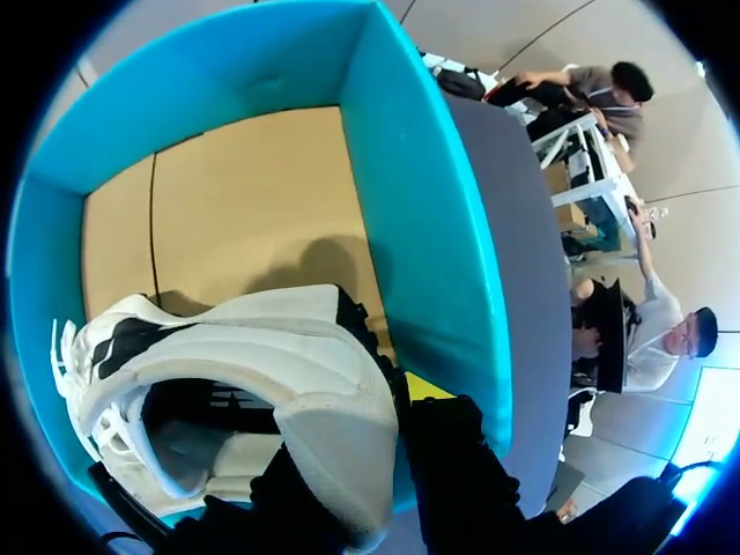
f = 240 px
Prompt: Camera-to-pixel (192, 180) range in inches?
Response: 6.2 inches

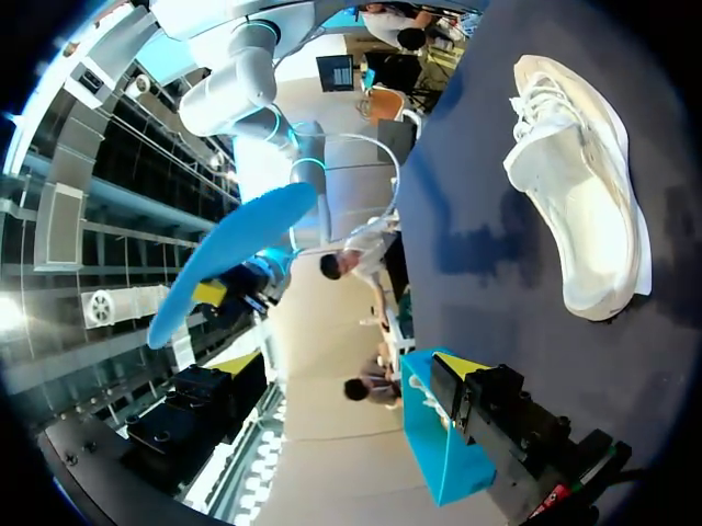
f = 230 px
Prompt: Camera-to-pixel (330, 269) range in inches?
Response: 66.3 inches

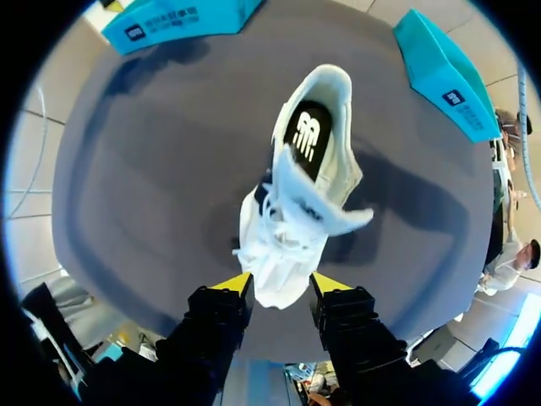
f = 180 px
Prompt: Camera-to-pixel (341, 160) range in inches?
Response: 6.6 inches

